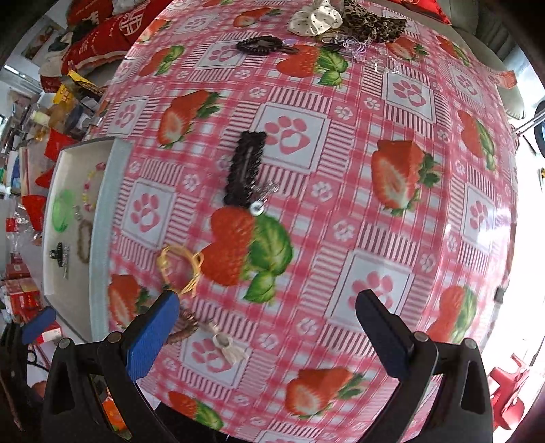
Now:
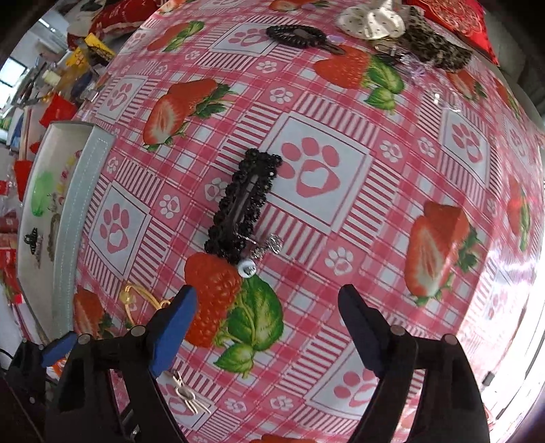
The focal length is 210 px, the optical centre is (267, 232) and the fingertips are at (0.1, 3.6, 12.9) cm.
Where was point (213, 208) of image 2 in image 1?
[224, 175]
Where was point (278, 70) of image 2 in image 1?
[252, 75]
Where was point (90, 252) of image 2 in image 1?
[123, 240]
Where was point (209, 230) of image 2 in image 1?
[225, 189]
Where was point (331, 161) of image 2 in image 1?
[301, 128]
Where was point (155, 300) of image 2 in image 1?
[188, 256]
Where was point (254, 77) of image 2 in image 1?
[235, 83]
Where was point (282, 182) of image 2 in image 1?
[270, 147]
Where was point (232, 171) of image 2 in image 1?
[234, 148]
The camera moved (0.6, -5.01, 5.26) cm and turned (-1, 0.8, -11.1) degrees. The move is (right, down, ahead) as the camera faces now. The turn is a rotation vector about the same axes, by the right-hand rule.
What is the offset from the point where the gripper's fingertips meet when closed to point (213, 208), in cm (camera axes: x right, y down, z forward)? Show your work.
In image 1: (224, 175)
Lens distortion: small
Corrected for the turn = (224, 175) rotated by (1, -0.8, 11.1) degrees = (233, 163)
Parallax in y = 163 - 208 = -45 px
Pixels from centre = 163 - 232 = -69 px
Depth = (focal length · move down - pixels from centre · move ahead) / parallax = (210 · (-5.01) - (-69) · 5.26) / (-45) = (-1052.1 - (-362.94)) / (-45) = -689.16 / (-45) = 15.3 cm
Right of the camera = (x - centre x) · depth / focal length = (213 - 267) · 15.3 / 210 = -3.9 cm
Down from the camera = (y - centre y) · depth / focal length = (208 - 232) · 15.3 / 210 = -1.7 cm
Offset = (right, down, depth) - fingertips = (-3.9, -1.7, 15.3) - (0.1, 3.6, 12.9) = (-4.0, -5.3, 2.4) cm
If I closed now, would that point be between the fingertips? no
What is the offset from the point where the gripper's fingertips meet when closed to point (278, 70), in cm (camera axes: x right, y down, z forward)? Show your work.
In image 1: (252, 75)
Lens distortion: too large to triangulate
Depth by eye ≈ 14.7 cm
Right of the camera ≈ 1.1 cm
Down from the camera ≈ -14.6 cm
Offset = (right, down, depth) - fingertips = (1.1, -14.6, 14.7) - (0.1, 3.6, 12.9) = (1.0, -18.2, 1.8) cm
If I closed now, would that point be between the fingertips? no
